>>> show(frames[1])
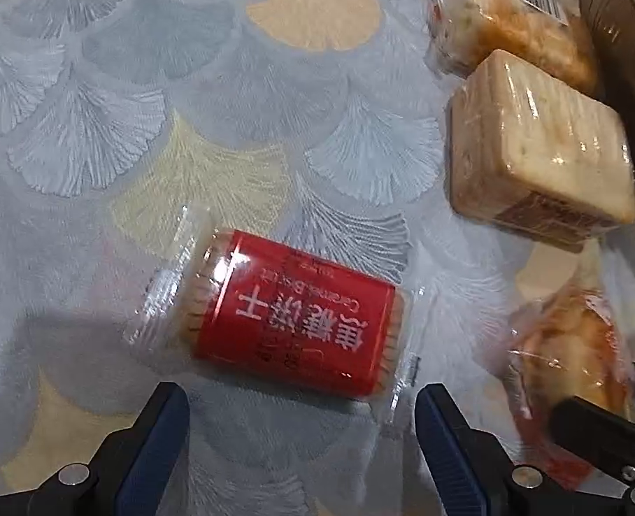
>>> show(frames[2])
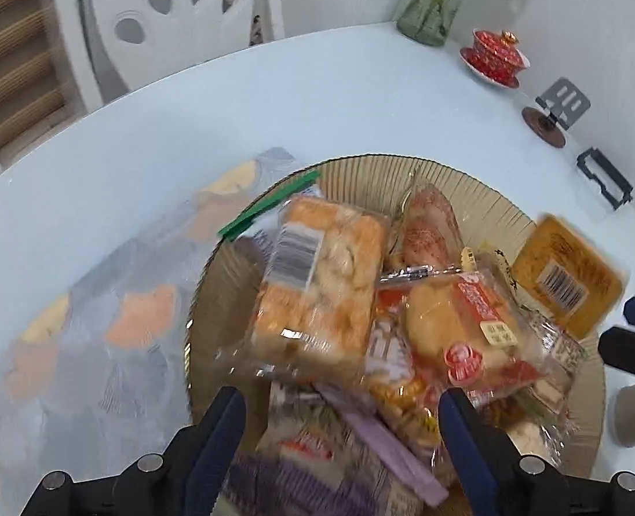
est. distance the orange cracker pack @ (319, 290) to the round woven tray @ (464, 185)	15.6 cm
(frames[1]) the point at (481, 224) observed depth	15.4 cm
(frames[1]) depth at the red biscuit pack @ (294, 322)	11.5 cm
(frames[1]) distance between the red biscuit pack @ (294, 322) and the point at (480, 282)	7.4 cm
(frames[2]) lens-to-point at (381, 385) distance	15.3 cm
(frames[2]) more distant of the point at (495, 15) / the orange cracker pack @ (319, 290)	the point at (495, 15)
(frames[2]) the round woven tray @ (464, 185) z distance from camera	24.0 cm
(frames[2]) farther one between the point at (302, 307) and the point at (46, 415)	the point at (46, 415)
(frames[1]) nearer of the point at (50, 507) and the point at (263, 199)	the point at (50, 507)
